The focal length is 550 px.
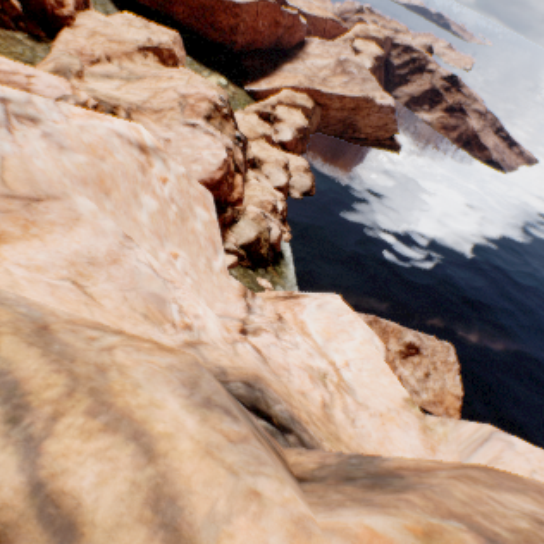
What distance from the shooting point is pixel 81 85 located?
45.0 m

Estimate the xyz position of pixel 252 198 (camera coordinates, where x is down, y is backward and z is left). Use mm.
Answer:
(-6691, -49395, 1858)

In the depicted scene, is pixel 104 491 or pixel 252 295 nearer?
pixel 104 491

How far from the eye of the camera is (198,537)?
4065mm

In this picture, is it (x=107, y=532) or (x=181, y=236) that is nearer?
(x=107, y=532)

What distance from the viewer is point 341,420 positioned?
11.8m

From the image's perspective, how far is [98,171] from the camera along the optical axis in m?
12.9

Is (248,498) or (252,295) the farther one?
(252,295)

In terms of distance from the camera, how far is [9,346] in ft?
17.4

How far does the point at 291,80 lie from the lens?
77992mm

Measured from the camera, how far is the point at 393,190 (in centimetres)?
7630

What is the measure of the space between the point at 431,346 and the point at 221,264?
35995mm

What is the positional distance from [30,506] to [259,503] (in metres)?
1.72

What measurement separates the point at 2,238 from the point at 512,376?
2072 inches

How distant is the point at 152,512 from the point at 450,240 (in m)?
71.5

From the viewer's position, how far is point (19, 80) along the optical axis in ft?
130

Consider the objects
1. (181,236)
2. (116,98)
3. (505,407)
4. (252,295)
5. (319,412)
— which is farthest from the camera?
(505,407)

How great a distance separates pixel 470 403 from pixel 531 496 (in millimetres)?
44292

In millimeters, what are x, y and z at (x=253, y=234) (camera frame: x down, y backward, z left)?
(-3163, -45529, 1568)

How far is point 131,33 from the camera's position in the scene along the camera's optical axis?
57.3 metres

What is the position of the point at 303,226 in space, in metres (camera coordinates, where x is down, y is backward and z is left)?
(-4.93, -58.10, -3.26)

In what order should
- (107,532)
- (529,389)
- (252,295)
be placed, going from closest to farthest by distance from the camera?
(107,532) → (252,295) → (529,389)

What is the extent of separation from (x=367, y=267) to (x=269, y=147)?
17821 millimetres
